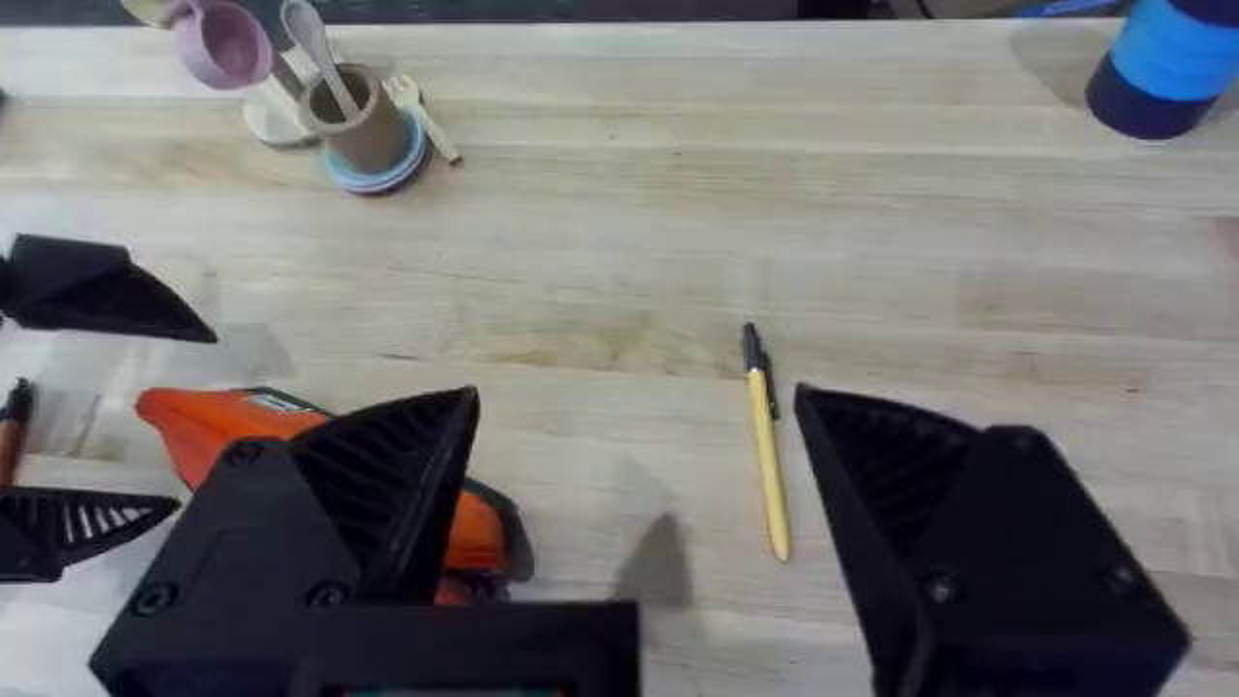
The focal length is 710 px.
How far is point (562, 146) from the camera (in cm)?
54.3
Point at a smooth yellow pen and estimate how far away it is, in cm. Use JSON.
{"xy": [763, 405], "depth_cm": 42.7}
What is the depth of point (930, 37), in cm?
54.6
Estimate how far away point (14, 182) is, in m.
0.60
